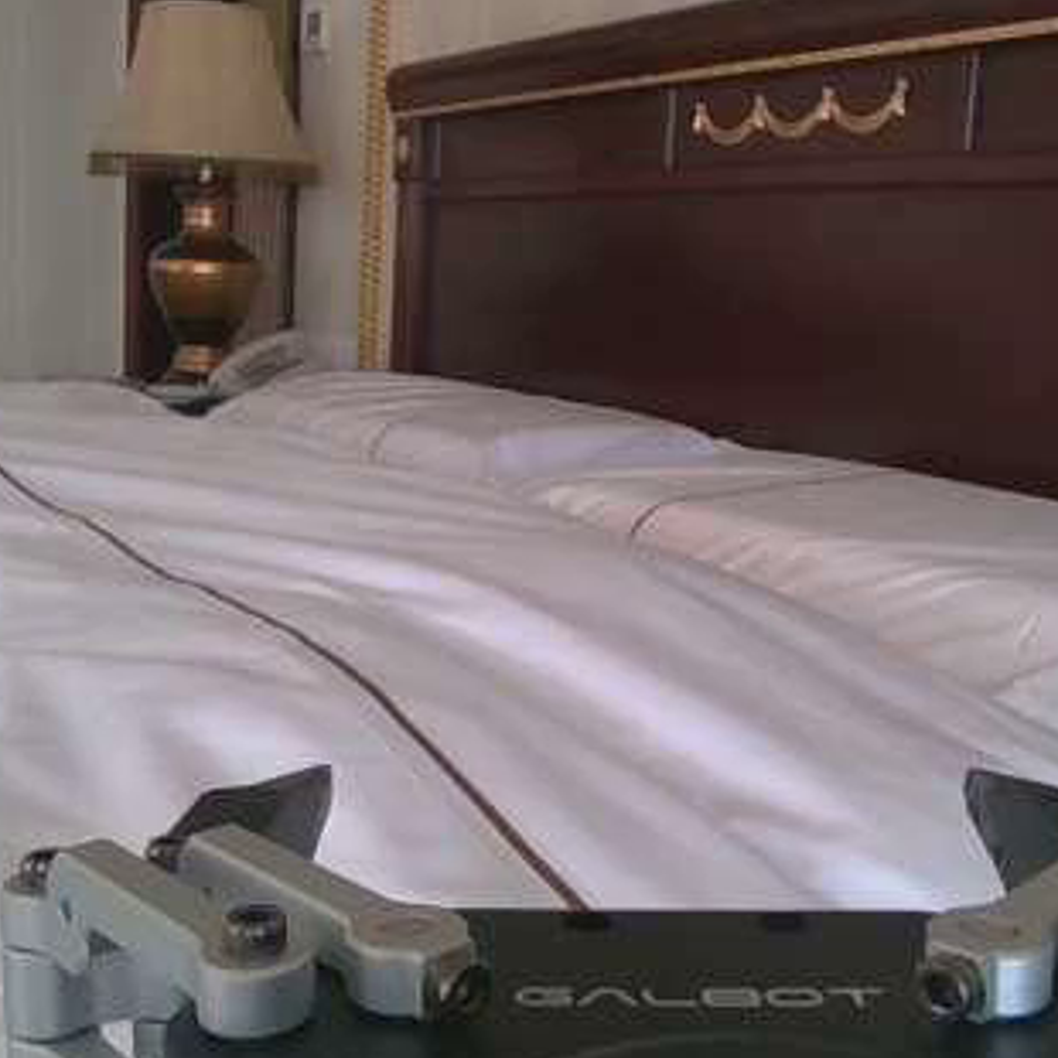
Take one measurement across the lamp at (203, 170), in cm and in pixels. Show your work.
Real size ≈ 57.5 cm
Opposite edges: (149, 6), (248, 307)
Size in the image = √((248 - 149)² + (307 - 6)²) = 317 px
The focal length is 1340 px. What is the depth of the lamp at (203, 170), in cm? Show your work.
Distance = focal length · real size / size in the image = 1340 · 57.5 / 317 = 243.1 cm
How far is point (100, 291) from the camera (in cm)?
366.5
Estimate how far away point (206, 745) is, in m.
0.483
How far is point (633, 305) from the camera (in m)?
1.764
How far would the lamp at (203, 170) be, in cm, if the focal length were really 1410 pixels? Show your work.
Distance = focal length · real size / size in the image = 1410 · 57.5 / 317 = 255.8 cm
